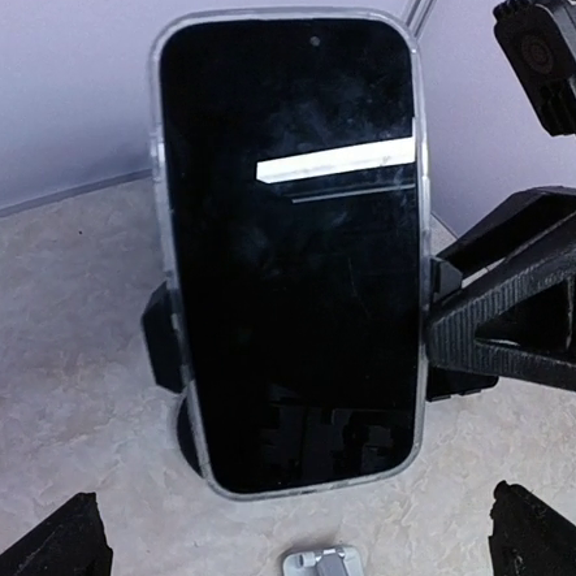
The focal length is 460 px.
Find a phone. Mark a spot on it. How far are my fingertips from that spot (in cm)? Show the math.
Where the fingertips would meet: pixel (298, 520), depth: about 9.4 cm
Phone: pixel (289, 150), depth: about 11.3 cm
Ahead = object depth - fingertip depth = 11.3 - 9.4 = 1.9 cm
Right of the fingertips: about -0.2 cm
Down from the fingertips: about -8.7 cm
Distance = sqrt(ahead^2 + right^2 + down^2) = sqrt(1.9^2 + (-0.2)^2 + (-8.7)^2) = 8.9 cm
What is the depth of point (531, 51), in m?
0.13
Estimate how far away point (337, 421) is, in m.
0.14
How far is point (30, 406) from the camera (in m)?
0.34
